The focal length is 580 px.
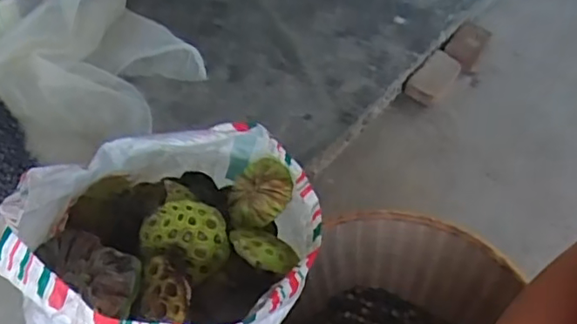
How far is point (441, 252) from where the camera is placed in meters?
1.232

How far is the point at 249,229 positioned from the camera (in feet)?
2.464

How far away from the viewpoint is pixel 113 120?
5.408ft

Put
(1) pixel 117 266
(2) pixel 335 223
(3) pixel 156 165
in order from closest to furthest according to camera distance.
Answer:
(1) pixel 117 266
(3) pixel 156 165
(2) pixel 335 223

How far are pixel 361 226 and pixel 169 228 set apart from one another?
0.601 m

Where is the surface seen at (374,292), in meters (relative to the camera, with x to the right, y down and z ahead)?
(0.199, 0.302, 1.340)

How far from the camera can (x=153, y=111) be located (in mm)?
1725

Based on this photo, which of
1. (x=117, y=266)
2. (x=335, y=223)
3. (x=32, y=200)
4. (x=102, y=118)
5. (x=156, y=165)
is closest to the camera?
(x=117, y=266)

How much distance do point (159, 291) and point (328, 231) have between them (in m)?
0.616

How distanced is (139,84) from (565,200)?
1348 mm

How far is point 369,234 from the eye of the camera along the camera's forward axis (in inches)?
49.44

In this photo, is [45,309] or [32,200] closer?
[45,309]

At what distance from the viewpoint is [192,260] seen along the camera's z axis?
721 mm

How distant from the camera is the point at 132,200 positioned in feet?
2.861

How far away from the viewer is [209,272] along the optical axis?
0.731 meters

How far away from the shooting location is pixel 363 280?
4.361 ft

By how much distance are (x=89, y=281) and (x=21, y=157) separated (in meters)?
1.141

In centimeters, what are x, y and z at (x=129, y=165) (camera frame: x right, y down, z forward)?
(-23.5, 0.6, 85.3)

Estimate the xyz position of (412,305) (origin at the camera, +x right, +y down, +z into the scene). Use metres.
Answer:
(0.285, 0.329, 1.327)

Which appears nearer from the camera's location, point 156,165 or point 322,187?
point 156,165

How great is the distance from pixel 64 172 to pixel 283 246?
31.8cm

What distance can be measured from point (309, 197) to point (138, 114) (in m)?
1.086
